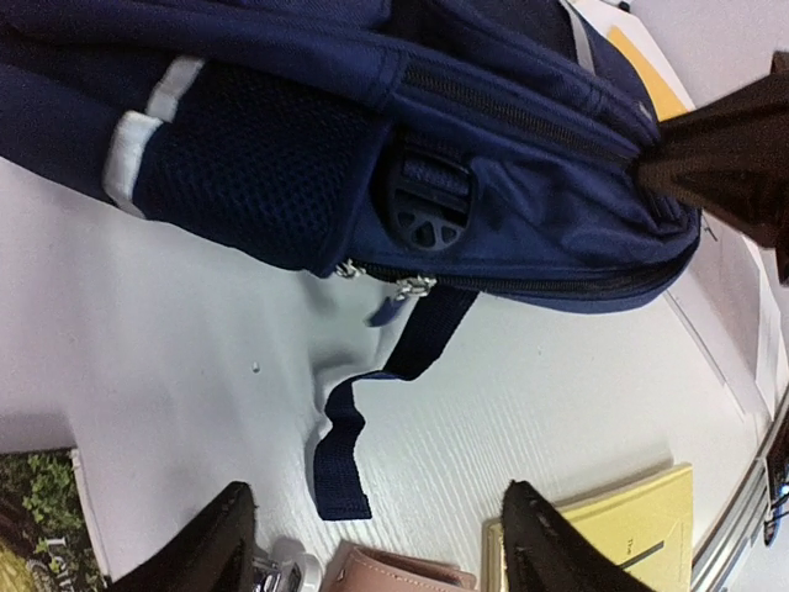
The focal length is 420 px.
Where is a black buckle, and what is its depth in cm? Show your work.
Pixel: (432, 190)
Endpoints: (415, 247), (439, 152)
Apparent size = √((439 − 415)² + (247 − 152)²) = 98 px
Physical size ≈ 3.4 cm
Distance = focal length × physical size / apparent size = 420 × 3.4 / 98 = 14.6 cm
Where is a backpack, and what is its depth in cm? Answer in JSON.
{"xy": [441, 148], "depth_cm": 14.0}
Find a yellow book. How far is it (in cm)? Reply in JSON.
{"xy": [639, 523], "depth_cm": 23.4}
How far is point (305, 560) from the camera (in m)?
0.160
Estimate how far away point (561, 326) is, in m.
0.271
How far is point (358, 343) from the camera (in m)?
0.215
